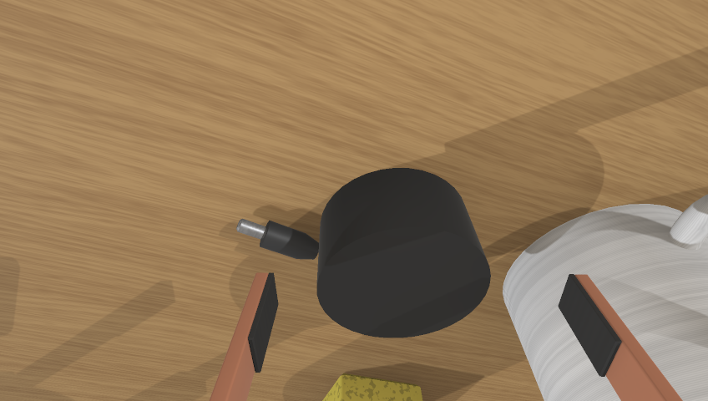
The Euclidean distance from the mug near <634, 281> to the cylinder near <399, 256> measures 84 mm.
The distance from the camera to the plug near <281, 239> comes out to 151 mm.
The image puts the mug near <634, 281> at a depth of 134 mm.
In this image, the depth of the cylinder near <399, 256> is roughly 126 mm.
